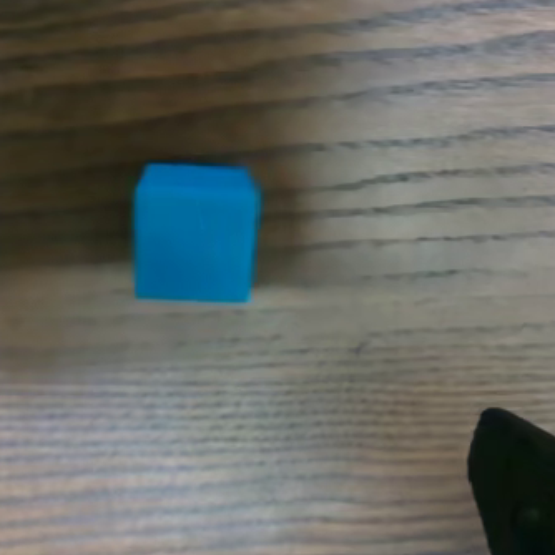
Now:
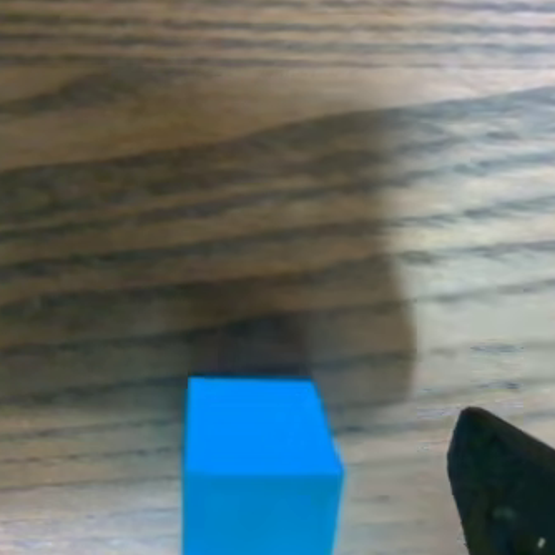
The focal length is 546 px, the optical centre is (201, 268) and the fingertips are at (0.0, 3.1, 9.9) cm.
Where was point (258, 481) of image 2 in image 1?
[192, 200]
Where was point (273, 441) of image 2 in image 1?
[206, 185]
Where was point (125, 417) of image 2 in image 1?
[96, 200]
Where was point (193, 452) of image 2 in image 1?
[144, 186]
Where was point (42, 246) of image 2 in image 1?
[33, 44]
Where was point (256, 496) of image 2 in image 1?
[191, 213]
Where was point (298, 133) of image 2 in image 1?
out of view
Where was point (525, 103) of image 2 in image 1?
out of view
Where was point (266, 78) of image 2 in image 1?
out of view
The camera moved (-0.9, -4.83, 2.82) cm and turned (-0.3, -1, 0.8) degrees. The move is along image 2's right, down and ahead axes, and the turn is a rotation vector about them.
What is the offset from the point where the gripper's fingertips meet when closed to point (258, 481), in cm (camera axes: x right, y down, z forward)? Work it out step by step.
Same point in image 1: (192, 200)
Lens distortion: small
Corrected for the turn = (192, 200) rotated by (0.3, 1, -0.8) degrees = (201, 197)
Shift in y = 197 − 481 = -284 px
Pixels from centre = 197 − 268 = -71 px
Depth = (focal length × move down − pixels from centre × move ahead) ÷ shift = (546 × (-4.83) − (-71) × 2.82) ÷ (-284) = (-2637.18 − (-200.22)) ÷ (-284) = -2436.96 ÷ (-284) = 8.6 cm
Right of the camera = (x − centre x) × depth ÷ focal length = (258 − 201) × 8.6 ÷ 546 = 0.9 cm
Down from the camera = (y − centre y) × depth ÷ focal length = (481 − 268) × 8.6 ÷ 546 = 3.4 cm
Offset = (right, down, depth) − fingertips = (0.9, 3.4, 8.6) − (0.0, 3.1, 9.9) = (0.9, 0.3, -1.3) cm
Is that point where the fingertips would close? yes
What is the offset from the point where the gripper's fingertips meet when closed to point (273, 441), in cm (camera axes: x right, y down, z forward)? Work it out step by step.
Same point in image 1: (206, 185)
Lens distortion: small
Corrected for the turn = (206, 185) rotated by (0.3, 1, -0.8) degrees = (214, 182)
Shift in y = 182 − 441 = -259 px
Pixels from centre = 182 − 268 = -86 px
Depth = (focal length × move down − pixels from centre × move ahead) ÷ shift = (546 × (-4.83) − (-86) × 2.82) ÷ (-259) = (-2637.18 − (-242.52)) ÷ (-259) = -2394.66 ÷ (-259) = 9.2 cm
Right of the camera = (x − centre x) × depth ÷ focal length = (273 − 201) × 9.2 ÷ 546 = 1.2 cm
Down from the camera = (y − centre y) × depth ÷ focal length = (441 − 268) × 9.2 ÷ 546 = 2.9 cm
Offset = (right, down, depth) − fingertips = (1.2, 2.9, 9.2) − (0.0, 3.1, 9.9) = (1.2, -0.2, -0.7) cm
Is that point where the fingertips would close? yes
